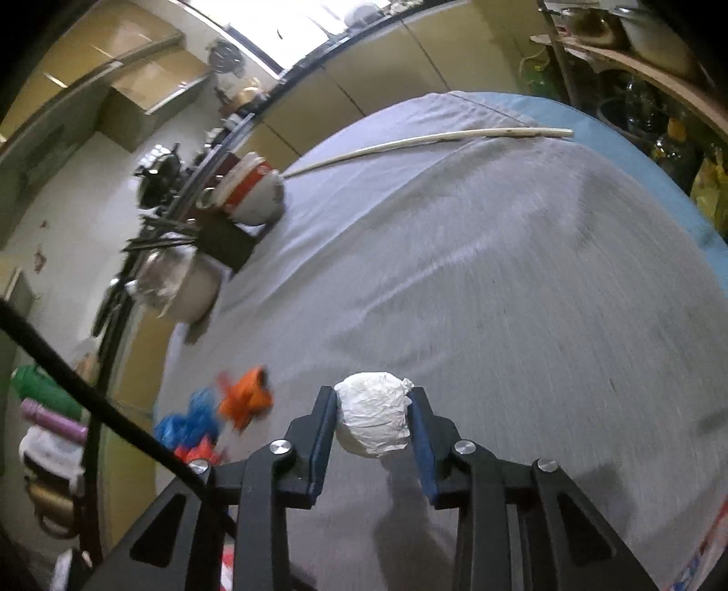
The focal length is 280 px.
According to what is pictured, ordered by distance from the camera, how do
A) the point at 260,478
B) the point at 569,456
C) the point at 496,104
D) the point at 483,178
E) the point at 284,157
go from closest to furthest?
the point at 260,478
the point at 569,456
the point at 483,178
the point at 496,104
the point at 284,157

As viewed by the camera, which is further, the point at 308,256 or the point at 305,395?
the point at 308,256

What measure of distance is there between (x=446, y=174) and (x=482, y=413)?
0.711 feet

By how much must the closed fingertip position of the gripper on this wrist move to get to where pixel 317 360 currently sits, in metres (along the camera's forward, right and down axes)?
(0.104, -0.044, -0.003)

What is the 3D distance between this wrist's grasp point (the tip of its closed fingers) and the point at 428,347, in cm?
6.4

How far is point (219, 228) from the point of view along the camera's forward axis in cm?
39.2

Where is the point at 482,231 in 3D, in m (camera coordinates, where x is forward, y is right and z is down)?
(0.188, 0.085, -0.066)

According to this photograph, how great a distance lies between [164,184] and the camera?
0.853 meters

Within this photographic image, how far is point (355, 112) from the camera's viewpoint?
3.501 feet

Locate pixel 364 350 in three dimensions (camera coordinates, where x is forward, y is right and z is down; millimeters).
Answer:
(208, -3, 22)

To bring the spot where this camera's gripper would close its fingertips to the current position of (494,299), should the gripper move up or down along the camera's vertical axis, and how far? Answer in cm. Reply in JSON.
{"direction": "up", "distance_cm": 4.9}

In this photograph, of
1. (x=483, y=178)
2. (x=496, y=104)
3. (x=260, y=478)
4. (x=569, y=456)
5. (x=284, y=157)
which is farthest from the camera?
(x=284, y=157)

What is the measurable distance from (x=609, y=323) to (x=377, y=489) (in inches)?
6.68

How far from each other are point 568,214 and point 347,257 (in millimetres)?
201

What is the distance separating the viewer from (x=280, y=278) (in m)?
0.334

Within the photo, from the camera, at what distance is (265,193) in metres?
0.387

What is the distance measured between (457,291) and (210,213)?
0.411 metres

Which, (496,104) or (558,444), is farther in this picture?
(496,104)

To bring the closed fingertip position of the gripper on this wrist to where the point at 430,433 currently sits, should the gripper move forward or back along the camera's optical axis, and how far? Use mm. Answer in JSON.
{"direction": "back", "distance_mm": 45}

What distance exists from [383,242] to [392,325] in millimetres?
86

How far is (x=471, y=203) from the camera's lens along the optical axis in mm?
205

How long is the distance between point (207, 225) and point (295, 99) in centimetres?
112.3

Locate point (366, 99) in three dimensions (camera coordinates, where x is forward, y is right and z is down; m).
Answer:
(1.006, -0.010, -1.030)

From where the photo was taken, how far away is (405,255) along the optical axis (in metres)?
0.224

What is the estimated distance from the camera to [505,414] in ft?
0.431

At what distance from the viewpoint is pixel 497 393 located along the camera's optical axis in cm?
13.9

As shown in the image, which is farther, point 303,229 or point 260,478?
point 303,229
